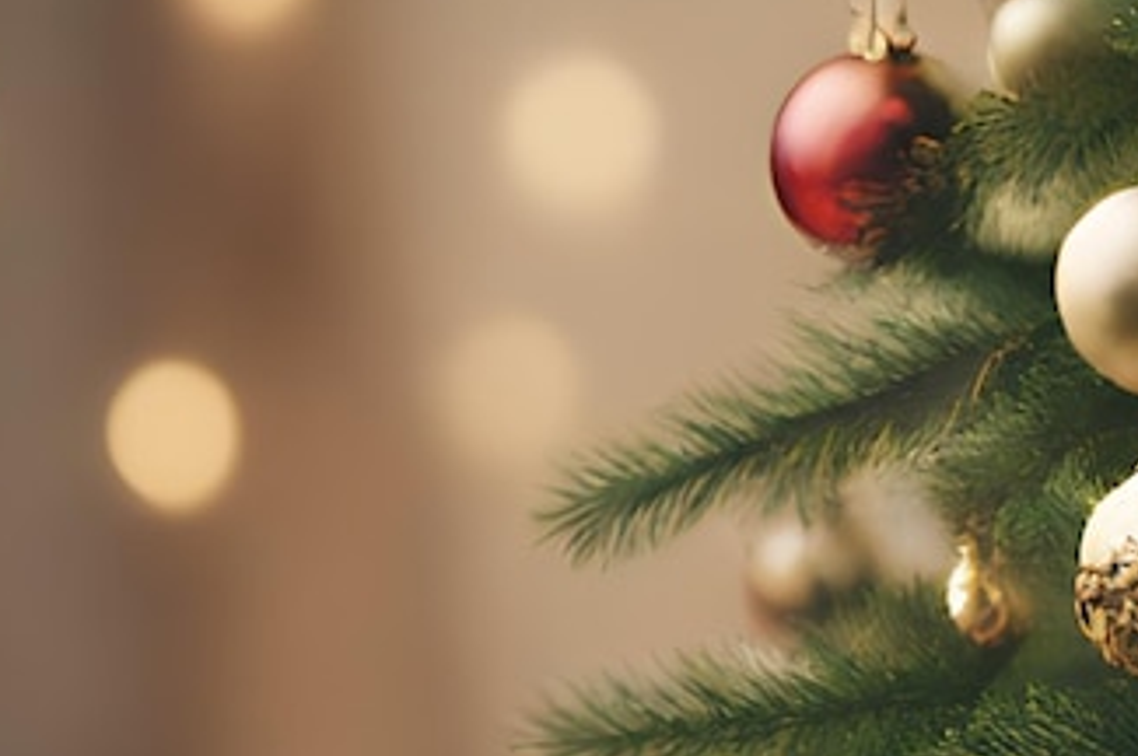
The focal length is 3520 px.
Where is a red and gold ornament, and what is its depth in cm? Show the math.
Position in the image: (859, 138)
Opposite edges: (821, 243), (905, 19)
Apparent span = sqrt((905 - 821)^2 + (243 - 19)^2) = 239 px
True span ≈ 7.5 cm
Distance = focal length * true span / apparent span = 3520 * 7.5 / 239 = 110.5 cm
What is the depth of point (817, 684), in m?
1.040
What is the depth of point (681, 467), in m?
1.078
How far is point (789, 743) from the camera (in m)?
1.040
